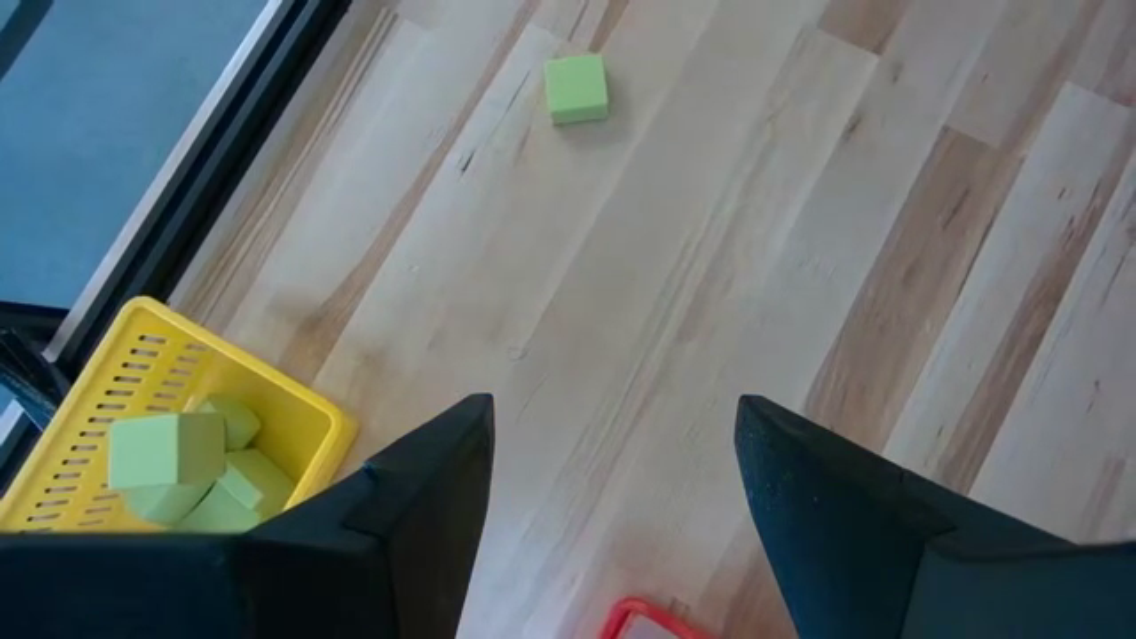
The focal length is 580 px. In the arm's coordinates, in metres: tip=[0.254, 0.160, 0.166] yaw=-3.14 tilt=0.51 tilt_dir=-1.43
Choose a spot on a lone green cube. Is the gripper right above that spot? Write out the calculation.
Lone green cube: at (575, 87)
Spot straight below the gripper: (620, 419)
Gap right in the picture ≈ -0.021 m
Gap up in the picture ≈ 0.170 m
Picture right, in the arm's axes = (cos(yaw), sin(yaw)) = (cos(-3.14), sin(-3.14)) = (-1.000, -0.002)
Picture up, in the arm's axes = (-sin(yaw), cos(yaw)) = (0.002, -1.000)
Move = gap right × picture right + gap up × picture up = -0.021 × (-1.000, -0.002) + 0.170 × (0.002, -1.000) = (0.021, -0.170) m
Target = tip + move = (0.254, 0.160) + (0.021, -0.170) = (0.275, -0.010) m
Distance to move = √(0.021² + (-0.170)²) = 0.171 m
Lined up (within 0.02 m)? 0.171 ≥ 0.02, so no
